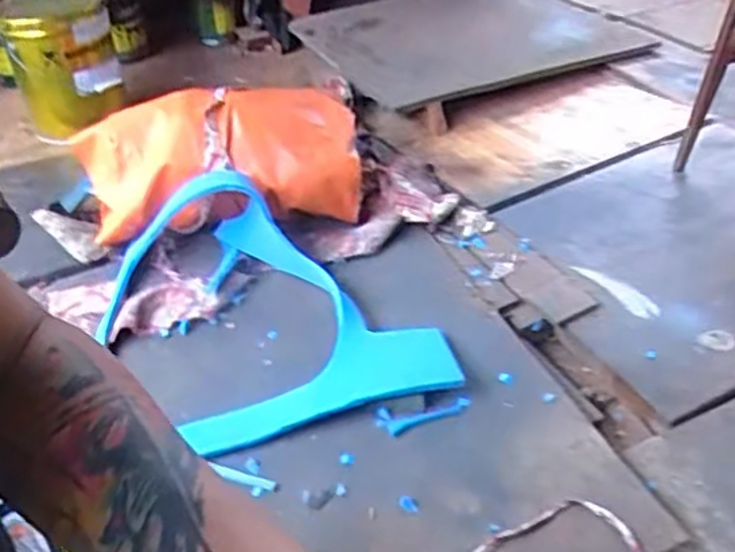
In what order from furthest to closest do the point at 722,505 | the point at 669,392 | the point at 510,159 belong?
the point at 510,159 > the point at 669,392 > the point at 722,505

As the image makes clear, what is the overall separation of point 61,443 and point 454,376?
2.934 feet

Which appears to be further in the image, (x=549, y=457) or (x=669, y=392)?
(x=669, y=392)

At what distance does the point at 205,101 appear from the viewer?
1583mm

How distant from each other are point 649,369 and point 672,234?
36.4 cm

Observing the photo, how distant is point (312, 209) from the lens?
1.582 metres

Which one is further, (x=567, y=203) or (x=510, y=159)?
(x=510, y=159)

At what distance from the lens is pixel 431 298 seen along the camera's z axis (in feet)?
4.698

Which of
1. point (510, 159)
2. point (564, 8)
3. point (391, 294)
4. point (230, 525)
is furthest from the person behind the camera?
point (564, 8)

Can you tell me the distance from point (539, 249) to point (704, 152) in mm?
493

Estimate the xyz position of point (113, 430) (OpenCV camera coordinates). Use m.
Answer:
(-0.112, 0.068, 0.332)

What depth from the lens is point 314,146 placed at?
1.528 metres

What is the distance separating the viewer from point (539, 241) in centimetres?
155.0

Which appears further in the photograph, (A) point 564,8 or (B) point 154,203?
(A) point 564,8

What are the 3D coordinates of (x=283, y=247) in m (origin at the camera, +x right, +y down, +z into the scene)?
(-0.164, -0.056, 1.471)

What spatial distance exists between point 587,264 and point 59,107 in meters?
1.540

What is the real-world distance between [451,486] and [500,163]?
1.000 m

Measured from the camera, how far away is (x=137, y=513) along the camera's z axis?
0.316 m

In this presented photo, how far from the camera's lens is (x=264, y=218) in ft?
4.871

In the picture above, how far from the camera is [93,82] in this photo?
2.188m

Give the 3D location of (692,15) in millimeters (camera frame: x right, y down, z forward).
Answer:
(1063, -852, 2466)

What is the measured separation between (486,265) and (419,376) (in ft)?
1.206

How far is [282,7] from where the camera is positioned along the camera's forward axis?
2733 mm
